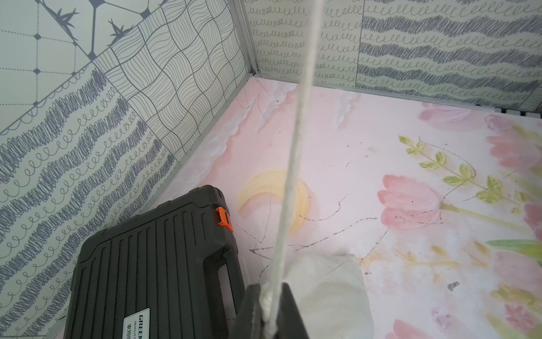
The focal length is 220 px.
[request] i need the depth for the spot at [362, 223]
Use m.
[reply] 0.39 meters.
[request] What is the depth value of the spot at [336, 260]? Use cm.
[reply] 36 centimeters.
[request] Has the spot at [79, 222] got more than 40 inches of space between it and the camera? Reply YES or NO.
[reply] NO.
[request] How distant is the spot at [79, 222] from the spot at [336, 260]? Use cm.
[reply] 48 centimeters.
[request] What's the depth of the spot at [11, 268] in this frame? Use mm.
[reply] 343 millimeters.
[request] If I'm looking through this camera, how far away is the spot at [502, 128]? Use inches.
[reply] 17 inches.
